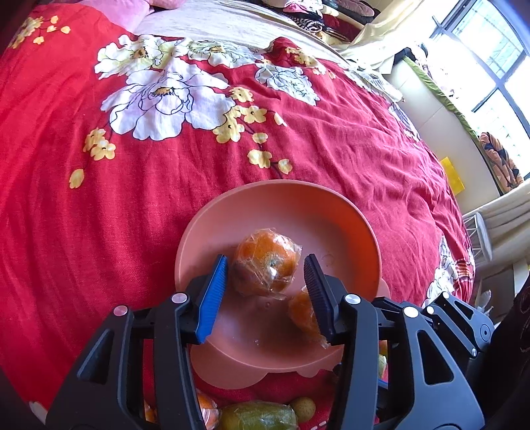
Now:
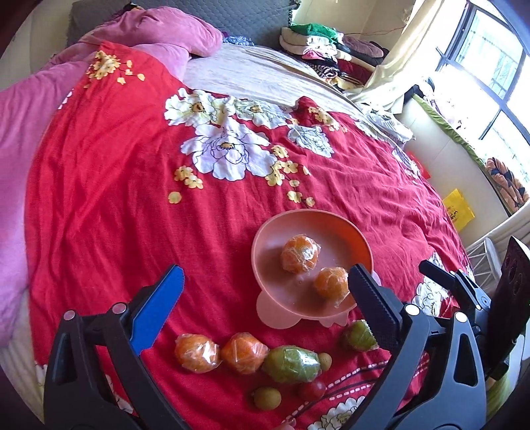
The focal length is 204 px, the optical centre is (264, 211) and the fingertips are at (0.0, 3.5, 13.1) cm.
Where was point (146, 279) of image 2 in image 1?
[51, 309]
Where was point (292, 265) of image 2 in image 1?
[249, 287]
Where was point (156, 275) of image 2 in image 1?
[59, 305]
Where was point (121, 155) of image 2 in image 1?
[32, 130]
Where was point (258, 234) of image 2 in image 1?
[189, 229]
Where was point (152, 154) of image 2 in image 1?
[67, 120]
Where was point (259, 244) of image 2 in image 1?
[191, 246]
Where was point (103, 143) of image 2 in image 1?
[10, 121]
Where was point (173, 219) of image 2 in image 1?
[70, 215]
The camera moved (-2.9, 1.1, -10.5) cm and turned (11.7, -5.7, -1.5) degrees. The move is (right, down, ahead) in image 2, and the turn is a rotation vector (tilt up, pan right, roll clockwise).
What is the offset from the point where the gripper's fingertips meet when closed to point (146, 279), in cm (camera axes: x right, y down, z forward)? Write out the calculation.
Same point in image 1: (51, 309)
Lens distortion: too large to triangulate
Depth by eye ≈ 17.2 cm
Right of the camera ≈ -11.9 cm
Down from the camera ≈ 6.8 cm
Offset = (right, down, depth) - fingertips = (-11.9, 6.8, 17.2) - (0.0, 3.5, 13.1) = (-11.9, 3.3, 4.1) cm
If I closed now, would that point be between the fingertips? no
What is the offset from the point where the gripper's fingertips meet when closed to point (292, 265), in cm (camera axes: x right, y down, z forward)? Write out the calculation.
Same point in image 1: (249, 287)
Lens distortion: small
With the camera's turn undone = (249, 287) rotated by (-11.7, 5.7, 1.5) degrees = (266, 339)
Parallax in y = 339 - 265 = 74 px
Pixels from centre = 339 - 211 = 128 px
Depth = (focal length × move down - pixels from centre × move ahead) / parallax = (204 × 1.1 - 128 × (-10.5)) / 74 = (224.4 - (-1344)) / 74 = 1568.4 / 74 = 21.2 cm
Right of the camera ≈ 3.0 cm
Down from the camera ≈ 5.7 cm
Offset = (right, down, depth) - fingertips = (3.0, 5.7, 21.2) - (0.0, 3.5, 13.1) = (3.0, 2.2, 8.1) cm
If I closed now, would that point be between the fingertips? no
